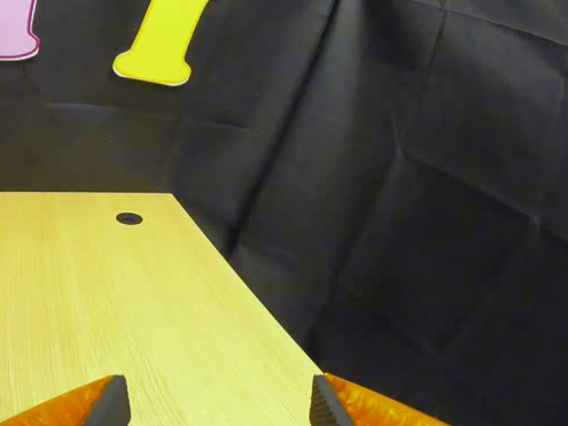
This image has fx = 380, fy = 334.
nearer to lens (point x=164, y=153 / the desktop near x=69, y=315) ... the desktop near x=69, y=315
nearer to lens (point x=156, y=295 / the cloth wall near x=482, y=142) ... point x=156, y=295
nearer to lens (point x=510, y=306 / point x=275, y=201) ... point x=510, y=306
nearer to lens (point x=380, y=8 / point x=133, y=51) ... point x=133, y=51
